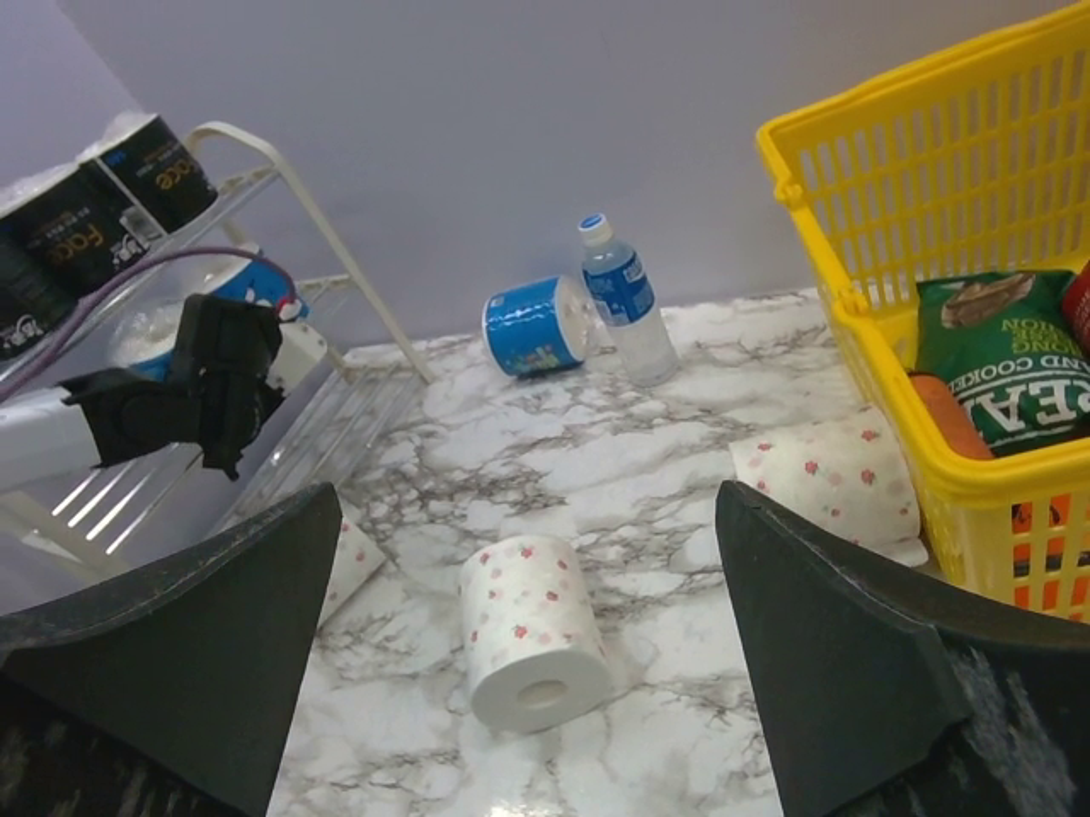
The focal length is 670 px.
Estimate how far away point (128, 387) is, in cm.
48.8
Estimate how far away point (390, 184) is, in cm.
90.6
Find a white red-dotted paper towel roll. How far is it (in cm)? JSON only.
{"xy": [535, 654], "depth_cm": 47.4}
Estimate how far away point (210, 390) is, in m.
0.544
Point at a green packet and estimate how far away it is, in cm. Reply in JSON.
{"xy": [997, 339], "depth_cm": 53.4}
